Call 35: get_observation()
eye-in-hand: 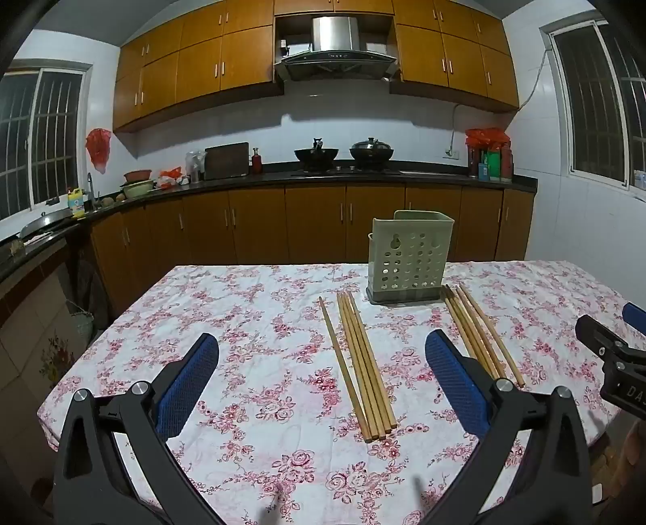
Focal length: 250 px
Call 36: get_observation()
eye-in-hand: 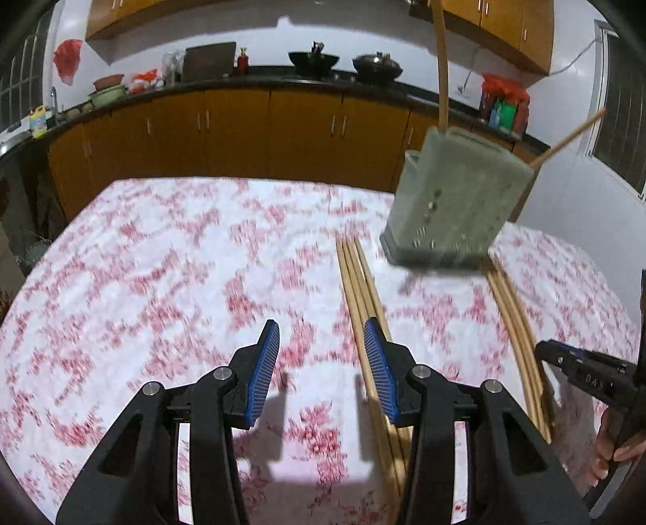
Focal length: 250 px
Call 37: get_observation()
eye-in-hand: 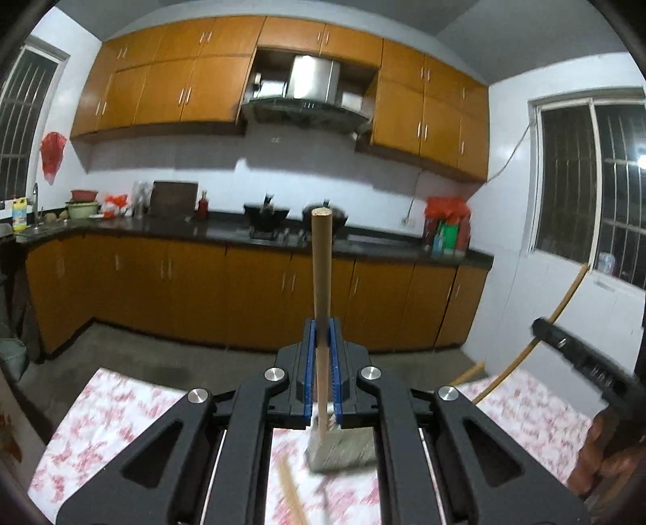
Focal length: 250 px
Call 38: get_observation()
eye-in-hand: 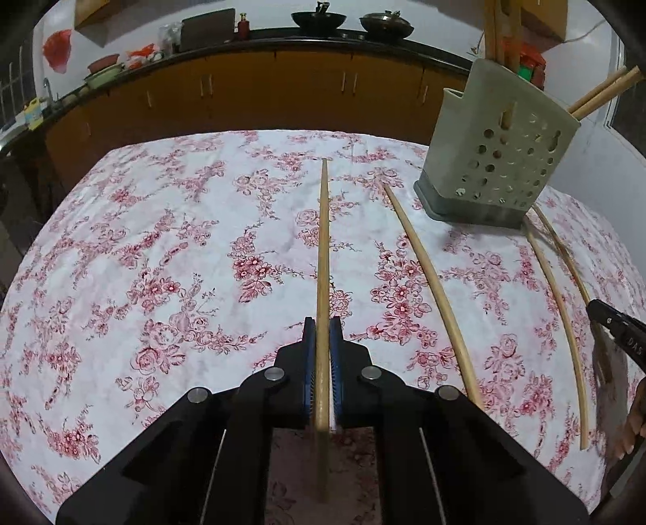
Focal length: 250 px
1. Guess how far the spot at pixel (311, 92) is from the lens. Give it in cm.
About 108.1cm
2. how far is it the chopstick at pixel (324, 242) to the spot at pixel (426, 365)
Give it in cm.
About 10.5cm
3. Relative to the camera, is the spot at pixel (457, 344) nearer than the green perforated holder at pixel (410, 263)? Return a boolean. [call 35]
True
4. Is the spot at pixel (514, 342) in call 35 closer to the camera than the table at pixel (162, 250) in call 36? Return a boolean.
False
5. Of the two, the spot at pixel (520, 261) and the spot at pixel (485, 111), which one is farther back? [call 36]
The spot at pixel (485, 111)
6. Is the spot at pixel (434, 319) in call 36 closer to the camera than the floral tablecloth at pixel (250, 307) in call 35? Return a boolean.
True
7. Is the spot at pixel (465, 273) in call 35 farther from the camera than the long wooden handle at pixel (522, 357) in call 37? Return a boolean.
True
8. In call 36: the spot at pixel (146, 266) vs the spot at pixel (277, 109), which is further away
The spot at pixel (277, 109)
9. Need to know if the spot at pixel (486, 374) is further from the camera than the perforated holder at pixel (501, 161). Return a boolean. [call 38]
False
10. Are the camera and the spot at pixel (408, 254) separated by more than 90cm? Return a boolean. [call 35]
False
